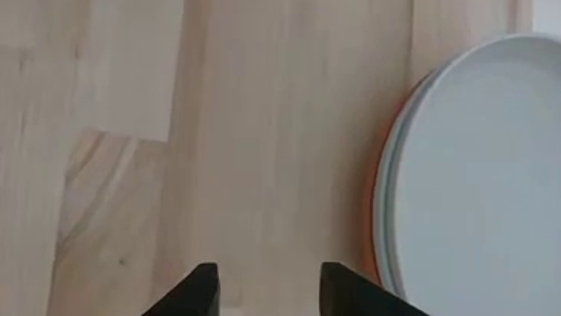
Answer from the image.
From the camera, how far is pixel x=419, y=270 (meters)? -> 0.271
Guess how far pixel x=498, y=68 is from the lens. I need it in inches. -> 11.5
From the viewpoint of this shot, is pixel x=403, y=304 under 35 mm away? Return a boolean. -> false
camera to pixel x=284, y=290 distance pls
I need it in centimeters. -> 25.6
